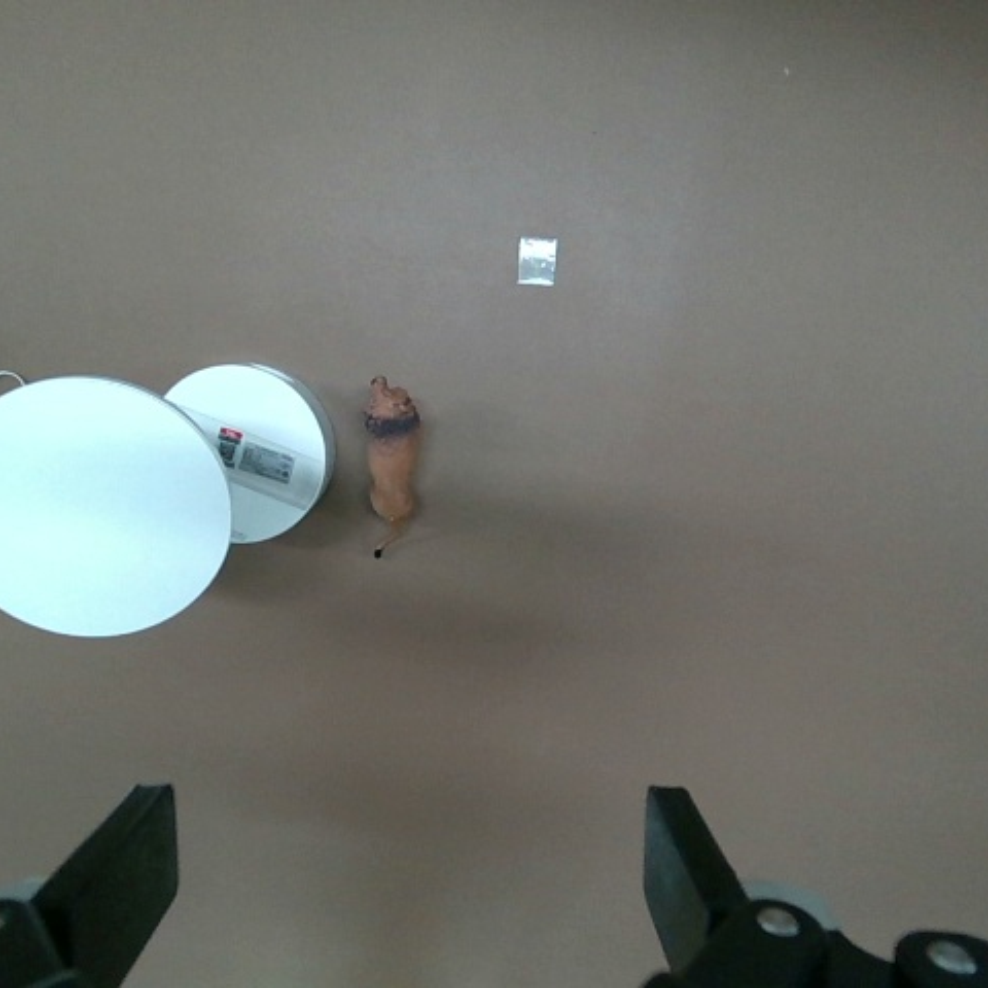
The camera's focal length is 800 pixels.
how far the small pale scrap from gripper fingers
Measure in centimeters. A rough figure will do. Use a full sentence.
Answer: Distance from the claw tips to the small pale scrap is estimated at 43 centimeters.
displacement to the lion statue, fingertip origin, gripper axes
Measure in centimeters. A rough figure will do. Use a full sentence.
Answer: Relative to the gripper's fingertips, the lion statue is positioned 4 centimeters left, 6 centimeters up and 34 centimeters forward.
